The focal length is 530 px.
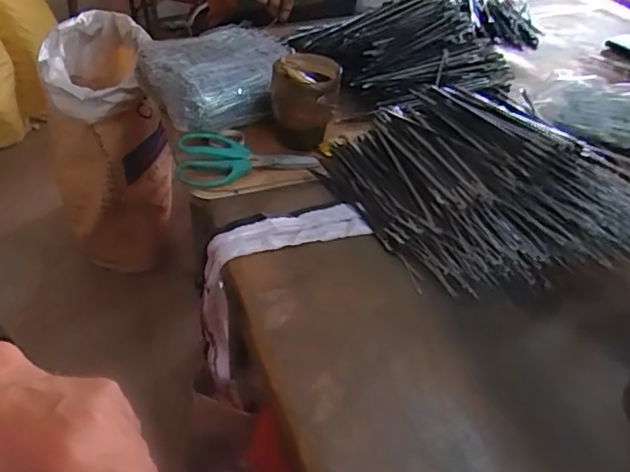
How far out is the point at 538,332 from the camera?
1.805 feet

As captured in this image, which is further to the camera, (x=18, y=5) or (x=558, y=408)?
(x=18, y=5)

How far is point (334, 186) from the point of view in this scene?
67.5cm

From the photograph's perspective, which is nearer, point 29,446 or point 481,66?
point 29,446

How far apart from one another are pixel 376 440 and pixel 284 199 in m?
0.305

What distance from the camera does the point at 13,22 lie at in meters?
1.563

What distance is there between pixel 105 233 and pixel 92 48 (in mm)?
495

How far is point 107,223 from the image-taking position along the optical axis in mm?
1286

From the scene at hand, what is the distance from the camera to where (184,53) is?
77.5 centimetres

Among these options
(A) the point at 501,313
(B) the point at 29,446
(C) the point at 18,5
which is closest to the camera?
(B) the point at 29,446

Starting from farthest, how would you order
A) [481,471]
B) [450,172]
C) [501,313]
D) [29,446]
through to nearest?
[450,172]
[501,313]
[481,471]
[29,446]

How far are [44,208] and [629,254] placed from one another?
4.983 ft

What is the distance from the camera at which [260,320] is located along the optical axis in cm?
52.0

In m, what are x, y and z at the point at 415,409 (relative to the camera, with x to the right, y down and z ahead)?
(0.077, 0.141, 0.466)

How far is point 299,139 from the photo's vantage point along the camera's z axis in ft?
2.495

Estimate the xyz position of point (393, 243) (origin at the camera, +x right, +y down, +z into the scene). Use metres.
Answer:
(0.080, 0.007, 0.607)

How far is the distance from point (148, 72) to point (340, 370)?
0.531 m

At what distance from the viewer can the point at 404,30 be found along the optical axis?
87.0cm

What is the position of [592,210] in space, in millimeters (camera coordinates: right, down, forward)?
(272, -28, 598)

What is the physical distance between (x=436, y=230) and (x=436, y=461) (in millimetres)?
232

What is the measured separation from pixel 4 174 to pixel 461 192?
1.625m

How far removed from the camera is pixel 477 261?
56.6 centimetres
